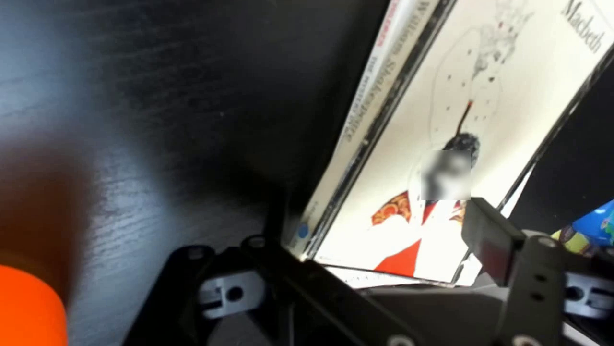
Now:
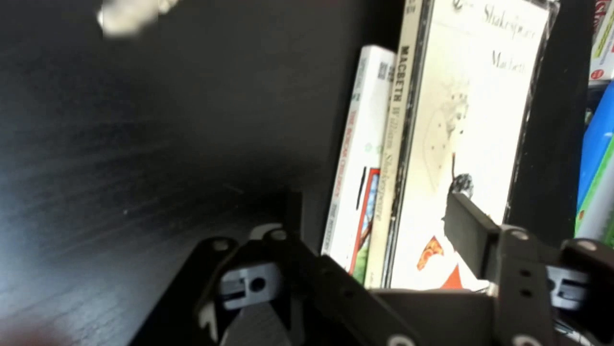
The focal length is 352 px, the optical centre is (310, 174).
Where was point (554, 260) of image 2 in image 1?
on the gripper
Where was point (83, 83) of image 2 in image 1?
out of view
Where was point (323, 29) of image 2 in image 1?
out of view
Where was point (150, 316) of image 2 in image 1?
on the gripper
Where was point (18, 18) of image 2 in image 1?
out of view
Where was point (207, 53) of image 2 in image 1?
out of view
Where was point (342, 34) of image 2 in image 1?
out of view
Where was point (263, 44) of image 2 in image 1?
out of view
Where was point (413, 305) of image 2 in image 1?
on the gripper
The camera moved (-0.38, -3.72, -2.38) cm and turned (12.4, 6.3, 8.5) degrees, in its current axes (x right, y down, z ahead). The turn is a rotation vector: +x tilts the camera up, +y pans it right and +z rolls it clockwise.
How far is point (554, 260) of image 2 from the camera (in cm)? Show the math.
In image 1: it moves with the camera, so can't triangulate
Estimated depth ≈ 11.4 cm
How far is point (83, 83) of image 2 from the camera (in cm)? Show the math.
In image 1: out of view, so can't triangulate
Estimated depth ≈ 10.9 cm
